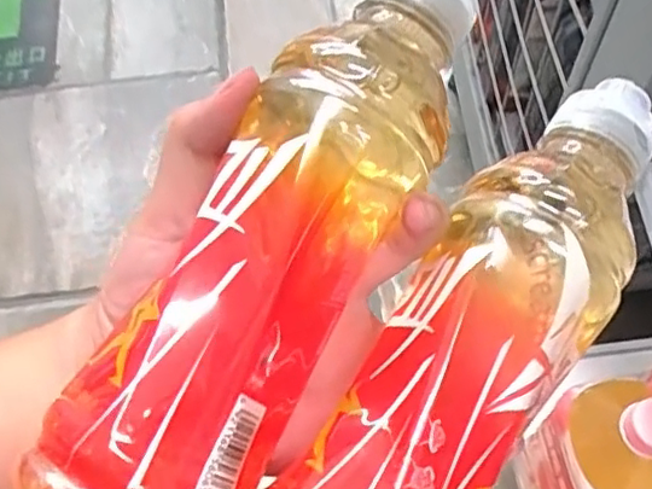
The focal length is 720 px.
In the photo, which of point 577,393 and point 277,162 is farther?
point 577,393

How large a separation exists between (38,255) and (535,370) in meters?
0.758

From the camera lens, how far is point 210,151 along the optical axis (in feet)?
0.803

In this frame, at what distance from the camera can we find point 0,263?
0.822m

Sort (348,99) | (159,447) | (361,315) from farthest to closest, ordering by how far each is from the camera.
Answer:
(361,315) → (348,99) → (159,447)

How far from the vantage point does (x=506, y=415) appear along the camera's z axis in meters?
0.229

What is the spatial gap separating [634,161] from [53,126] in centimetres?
85.4

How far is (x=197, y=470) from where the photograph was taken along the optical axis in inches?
7.91

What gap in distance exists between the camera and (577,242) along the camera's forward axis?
23.9 centimetres

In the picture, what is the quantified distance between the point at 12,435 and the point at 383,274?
148 mm

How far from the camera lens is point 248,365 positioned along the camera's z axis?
21.0 cm

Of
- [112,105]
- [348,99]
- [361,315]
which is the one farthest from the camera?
[112,105]

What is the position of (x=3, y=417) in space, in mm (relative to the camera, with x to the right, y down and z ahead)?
(-118, 63, 262)

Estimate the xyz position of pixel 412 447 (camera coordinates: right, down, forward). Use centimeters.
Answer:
(2.6, 6.2, 21.9)

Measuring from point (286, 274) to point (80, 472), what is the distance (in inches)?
3.16

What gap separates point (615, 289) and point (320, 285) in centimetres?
10.7

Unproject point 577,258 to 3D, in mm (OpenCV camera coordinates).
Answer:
(83, 5, 238)

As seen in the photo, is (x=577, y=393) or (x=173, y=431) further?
(x=577, y=393)

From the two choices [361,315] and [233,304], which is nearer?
[233,304]

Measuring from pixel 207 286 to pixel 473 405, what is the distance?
92 millimetres

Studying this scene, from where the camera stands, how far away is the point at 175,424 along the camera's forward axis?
205 mm

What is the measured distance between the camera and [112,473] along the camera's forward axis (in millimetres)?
196

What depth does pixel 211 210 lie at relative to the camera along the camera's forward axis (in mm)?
223
